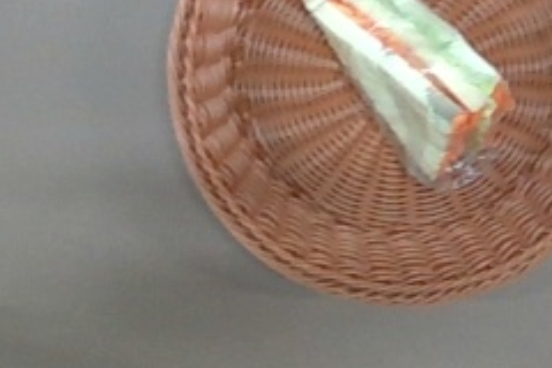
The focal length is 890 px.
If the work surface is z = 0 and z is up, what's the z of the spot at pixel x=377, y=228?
1.6cm
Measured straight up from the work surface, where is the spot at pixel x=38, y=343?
0.0cm
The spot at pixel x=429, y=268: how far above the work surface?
4.1cm
